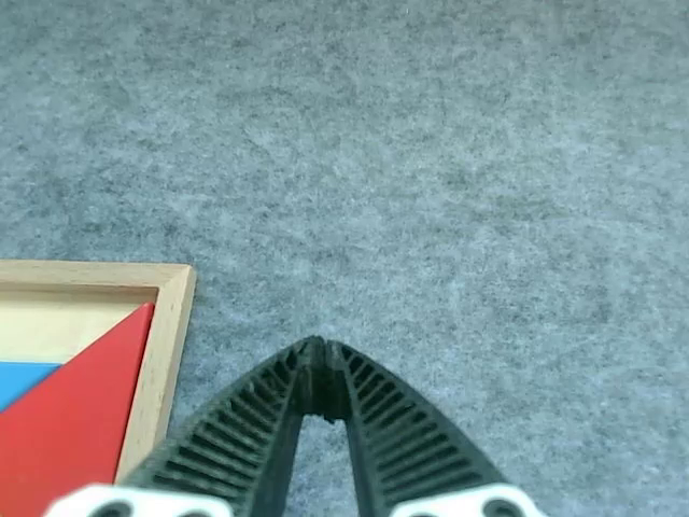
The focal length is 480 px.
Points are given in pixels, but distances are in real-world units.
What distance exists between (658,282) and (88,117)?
9.58 inches

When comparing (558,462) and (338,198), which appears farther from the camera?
(338,198)

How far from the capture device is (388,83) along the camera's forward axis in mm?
224

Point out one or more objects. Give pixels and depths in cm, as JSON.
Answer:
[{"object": "table", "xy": [430, 162], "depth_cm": 20.4}]

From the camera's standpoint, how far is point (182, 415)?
0.529 feet

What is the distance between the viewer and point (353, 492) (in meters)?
0.150

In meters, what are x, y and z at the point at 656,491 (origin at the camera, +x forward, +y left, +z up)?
(0.149, -0.092, -0.072)

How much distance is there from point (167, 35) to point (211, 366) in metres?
0.170

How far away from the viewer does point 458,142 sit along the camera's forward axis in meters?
0.208

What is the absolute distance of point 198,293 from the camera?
18.0 cm

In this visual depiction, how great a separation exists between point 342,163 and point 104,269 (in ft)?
0.328

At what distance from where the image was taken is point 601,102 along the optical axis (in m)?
0.216

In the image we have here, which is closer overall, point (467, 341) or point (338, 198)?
point (467, 341)

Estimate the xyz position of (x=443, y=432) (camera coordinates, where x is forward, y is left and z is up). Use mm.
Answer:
(87, -15, -31)

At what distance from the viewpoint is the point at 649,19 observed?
238 millimetres

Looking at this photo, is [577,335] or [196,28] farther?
[196,28]

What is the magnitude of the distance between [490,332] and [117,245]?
0.145 m

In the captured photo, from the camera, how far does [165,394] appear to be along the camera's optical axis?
0.157 m
